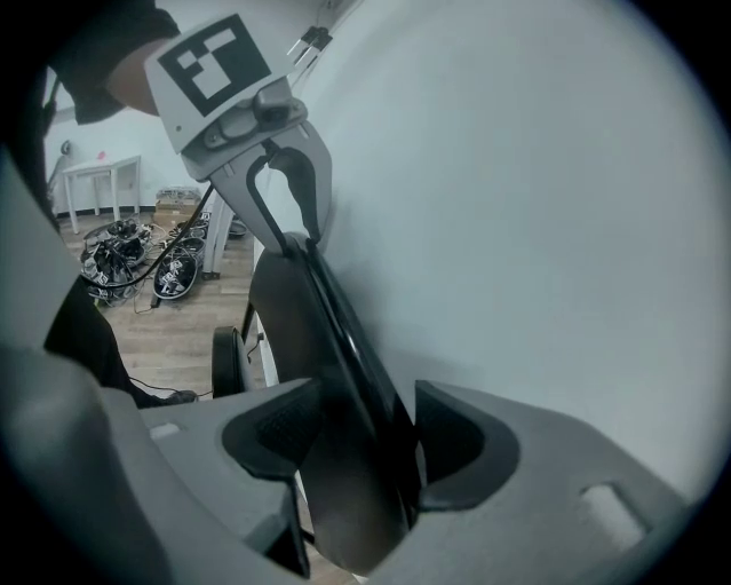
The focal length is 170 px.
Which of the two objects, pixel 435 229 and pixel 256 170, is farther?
pixel 256 170

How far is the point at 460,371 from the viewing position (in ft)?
0.262

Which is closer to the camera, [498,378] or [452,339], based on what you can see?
[498,378]

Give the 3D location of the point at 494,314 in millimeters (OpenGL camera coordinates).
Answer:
(60, -10, -68)

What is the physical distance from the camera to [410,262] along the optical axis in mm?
109

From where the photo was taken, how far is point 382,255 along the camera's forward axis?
129 mm

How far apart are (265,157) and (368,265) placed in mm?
129

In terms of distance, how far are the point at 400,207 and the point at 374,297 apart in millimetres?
70

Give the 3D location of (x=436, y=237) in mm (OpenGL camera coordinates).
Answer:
(41, 32, -93)

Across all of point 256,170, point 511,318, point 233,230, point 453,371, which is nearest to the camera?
point 511,318

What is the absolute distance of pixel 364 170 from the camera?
14.8cm

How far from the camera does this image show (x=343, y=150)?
0.183 metres

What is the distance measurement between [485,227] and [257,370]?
3.586ft

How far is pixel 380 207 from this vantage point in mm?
131

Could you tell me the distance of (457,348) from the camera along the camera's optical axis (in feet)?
0.270

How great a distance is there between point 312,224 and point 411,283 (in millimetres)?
116

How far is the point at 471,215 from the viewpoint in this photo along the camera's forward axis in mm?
76

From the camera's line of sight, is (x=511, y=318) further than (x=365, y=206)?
No

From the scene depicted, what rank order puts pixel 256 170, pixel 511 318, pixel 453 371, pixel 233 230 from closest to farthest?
1. pixel 511 318
2. pixel 453 371
3. pixel 256 170
4. pixel 233 230

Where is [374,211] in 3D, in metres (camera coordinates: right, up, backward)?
(0.008, 0.068, -0.137)

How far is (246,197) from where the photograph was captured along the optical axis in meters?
0.113

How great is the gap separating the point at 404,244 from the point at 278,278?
11.6 cm

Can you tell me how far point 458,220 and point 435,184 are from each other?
30mm
